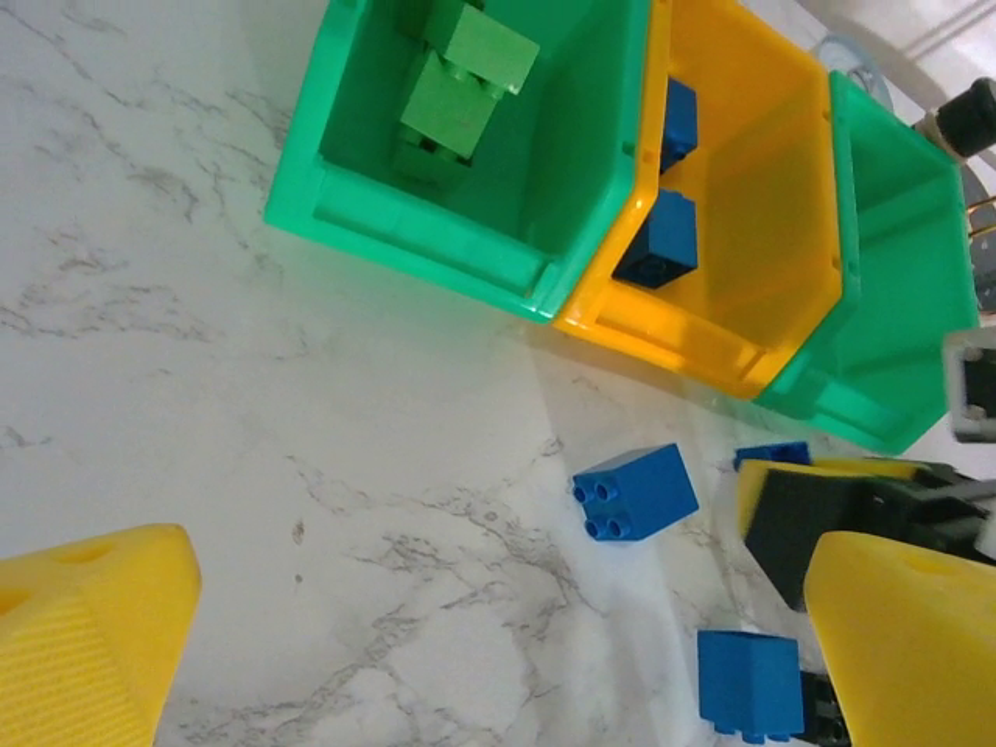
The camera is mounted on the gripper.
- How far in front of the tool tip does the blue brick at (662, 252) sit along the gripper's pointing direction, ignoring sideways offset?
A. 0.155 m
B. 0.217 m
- B
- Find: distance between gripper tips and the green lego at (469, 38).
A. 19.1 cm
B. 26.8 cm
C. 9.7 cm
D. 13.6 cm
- A
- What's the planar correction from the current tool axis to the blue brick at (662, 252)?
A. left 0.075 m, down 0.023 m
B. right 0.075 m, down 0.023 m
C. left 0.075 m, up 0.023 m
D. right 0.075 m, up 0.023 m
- B
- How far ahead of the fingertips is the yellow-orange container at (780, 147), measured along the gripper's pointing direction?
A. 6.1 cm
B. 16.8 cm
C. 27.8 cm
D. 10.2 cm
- C
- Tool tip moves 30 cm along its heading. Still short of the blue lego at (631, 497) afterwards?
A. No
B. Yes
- A
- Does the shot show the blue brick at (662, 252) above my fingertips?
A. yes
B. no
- A
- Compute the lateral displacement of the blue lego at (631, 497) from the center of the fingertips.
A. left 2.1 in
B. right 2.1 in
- B
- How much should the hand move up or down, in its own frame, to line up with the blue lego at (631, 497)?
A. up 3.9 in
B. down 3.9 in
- B
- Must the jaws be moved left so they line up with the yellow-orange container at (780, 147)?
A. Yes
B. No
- B
